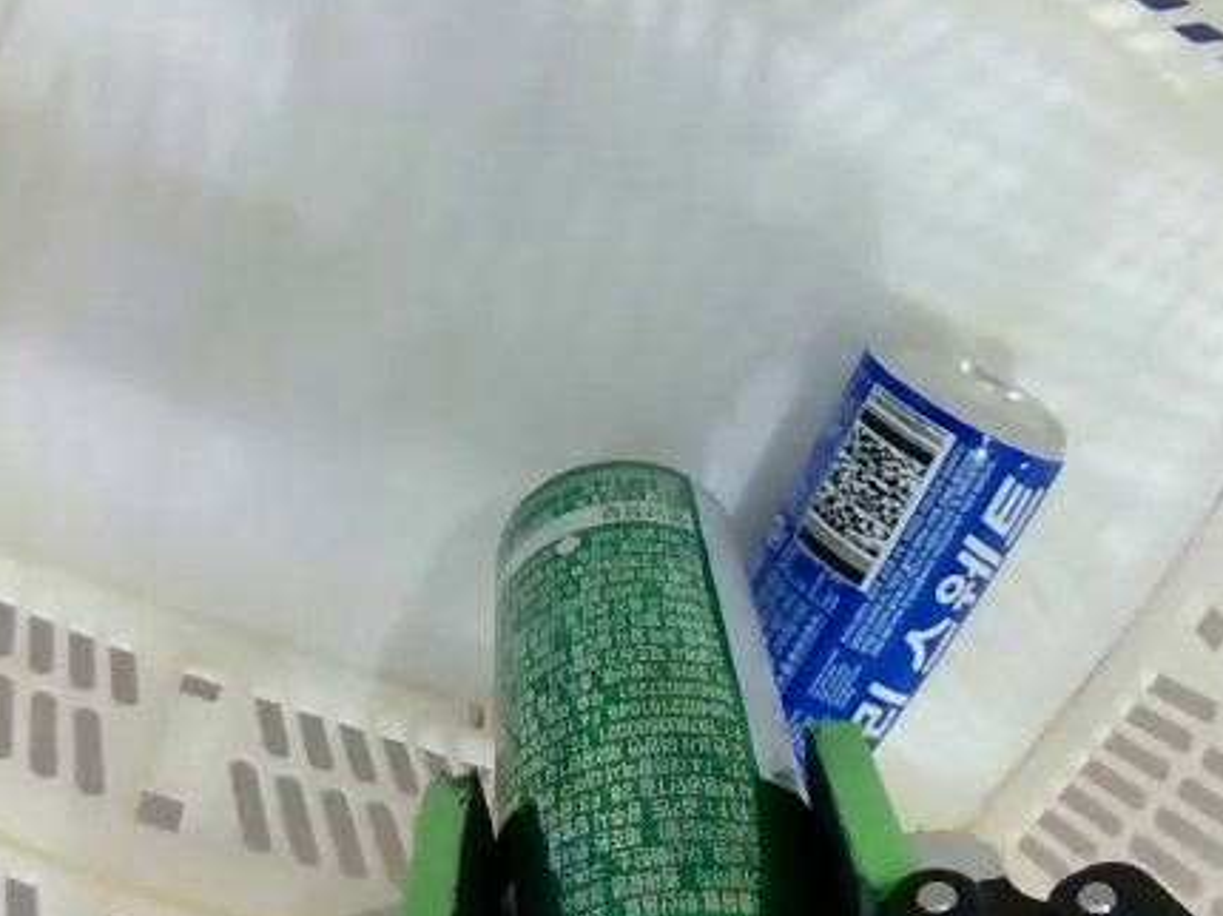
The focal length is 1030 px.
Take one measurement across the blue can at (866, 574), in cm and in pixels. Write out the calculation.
True span ≈ 4.9 cm
Opposite edges: (775, 526), (961, 624)
Span in pixels = sqrt((961 - 775)^2 + (624 - 526)^2) = 210 px
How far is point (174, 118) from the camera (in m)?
0.20
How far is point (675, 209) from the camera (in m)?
0.23
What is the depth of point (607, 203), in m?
0.22
